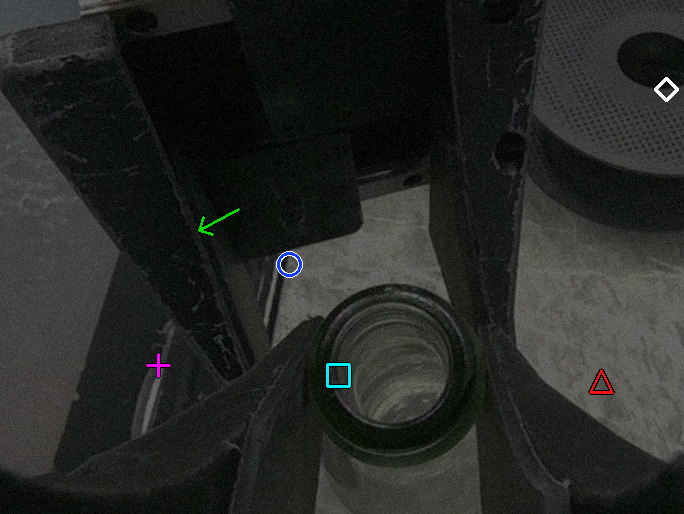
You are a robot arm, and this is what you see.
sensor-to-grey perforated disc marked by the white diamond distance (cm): 44.3
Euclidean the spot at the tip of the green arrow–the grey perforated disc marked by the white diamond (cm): 40.5
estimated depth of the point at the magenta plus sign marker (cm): 45.3
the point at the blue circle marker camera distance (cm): 48.0
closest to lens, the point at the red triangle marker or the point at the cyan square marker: point at the cyan square marker
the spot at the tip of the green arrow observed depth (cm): 14.9
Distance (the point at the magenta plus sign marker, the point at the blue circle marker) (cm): 10.7
